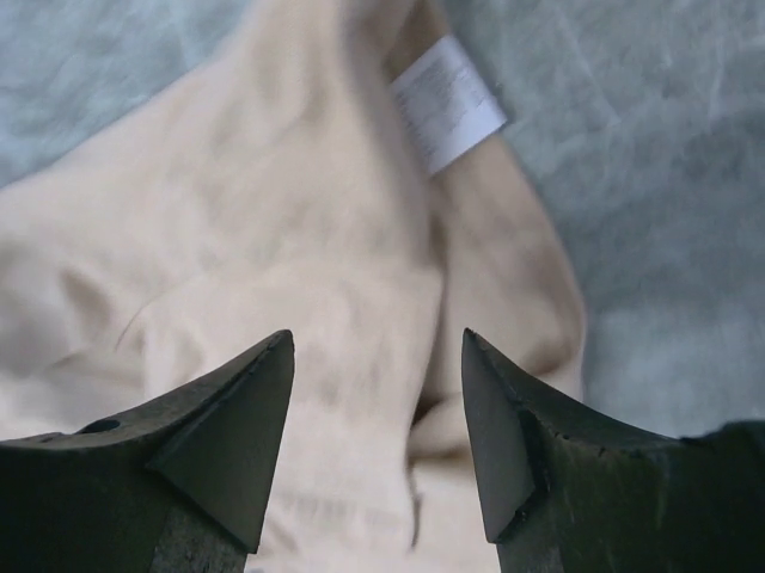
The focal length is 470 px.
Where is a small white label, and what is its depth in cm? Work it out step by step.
Pixel: (450, 110)
Edges: (415, 62), (470, 149)
Span in the image = √((470 − 415)² + (149 − 62)²) = 103 px
Physical span ≈ 3.2 cm
Depth = focal length × physical span ÷ span in the image = 470 × 3.2 ÷ 103 = 14.6 cm
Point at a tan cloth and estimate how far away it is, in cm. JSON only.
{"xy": [264, 202], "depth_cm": 19.9}
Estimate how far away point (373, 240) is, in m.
0.182
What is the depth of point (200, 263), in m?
0.233
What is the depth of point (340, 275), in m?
0.197
